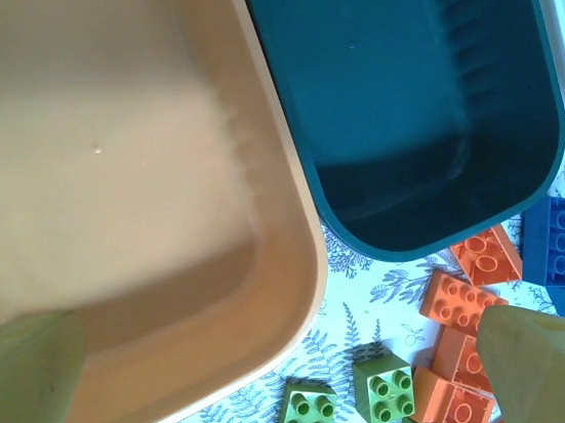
In image terms, the vertical direction the teal container near 406,46 must move to reach the orange lego near 488,256 is down.
To align with the gripper, the teal container near 406,46 must be shifted in the image frame to the left.
The orange lego near 488,256 is, relative to the gripper in this image, on the right.
